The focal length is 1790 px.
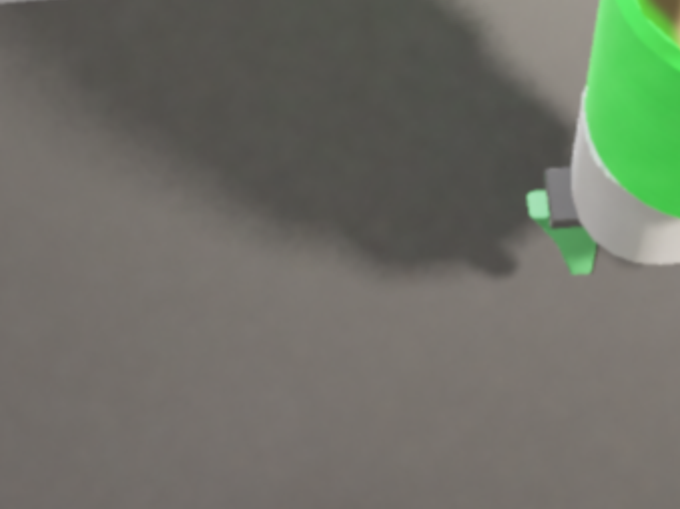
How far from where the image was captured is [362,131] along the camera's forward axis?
1.873 ft

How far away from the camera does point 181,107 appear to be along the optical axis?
55.2 centimetres

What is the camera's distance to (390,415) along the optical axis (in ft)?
1.988

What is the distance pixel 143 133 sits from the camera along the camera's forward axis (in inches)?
21.72
